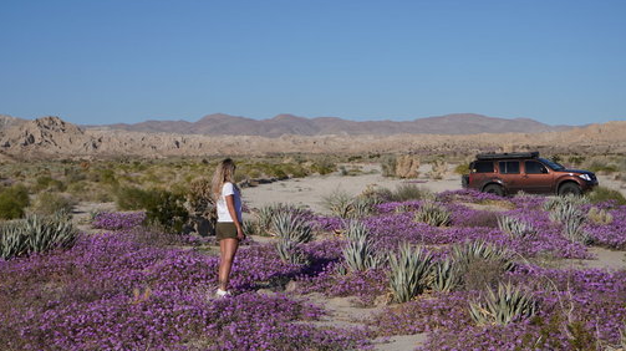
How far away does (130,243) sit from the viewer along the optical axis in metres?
12.4

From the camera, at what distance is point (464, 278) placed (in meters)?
9.51

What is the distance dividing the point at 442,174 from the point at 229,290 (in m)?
32.6

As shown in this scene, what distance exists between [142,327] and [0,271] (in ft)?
14.5

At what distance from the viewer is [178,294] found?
8.54 metres

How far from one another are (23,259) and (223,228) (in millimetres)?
4890

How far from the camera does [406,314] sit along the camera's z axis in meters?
8.19

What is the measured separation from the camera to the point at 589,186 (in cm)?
2254

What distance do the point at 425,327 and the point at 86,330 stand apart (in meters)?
4.18

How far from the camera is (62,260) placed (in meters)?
10.9

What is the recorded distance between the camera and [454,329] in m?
7.34

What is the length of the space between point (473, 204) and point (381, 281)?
1273 centimetres

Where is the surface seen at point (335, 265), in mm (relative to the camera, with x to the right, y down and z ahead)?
(413, 1677, 11067)

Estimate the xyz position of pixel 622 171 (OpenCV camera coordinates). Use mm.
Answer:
(18824, -249, 37094)

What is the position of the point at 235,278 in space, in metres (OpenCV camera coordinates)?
(-1.30, 1.73, 9.96)

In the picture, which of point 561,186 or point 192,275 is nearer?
point 192,275

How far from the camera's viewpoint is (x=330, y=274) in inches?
423

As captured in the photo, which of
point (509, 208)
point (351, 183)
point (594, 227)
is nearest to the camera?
point (594, 227)

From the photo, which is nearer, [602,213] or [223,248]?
[223,248]

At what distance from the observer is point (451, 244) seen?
45.1ft

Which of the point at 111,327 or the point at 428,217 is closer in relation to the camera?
the point at 111,327

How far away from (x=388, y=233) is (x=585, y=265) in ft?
14.7

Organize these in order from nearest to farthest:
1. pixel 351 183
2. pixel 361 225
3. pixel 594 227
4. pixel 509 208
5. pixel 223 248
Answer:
pixel 223 248 → pixel 361 225 → pixel 594 227 → pixel 509 208 → pixel 351 183
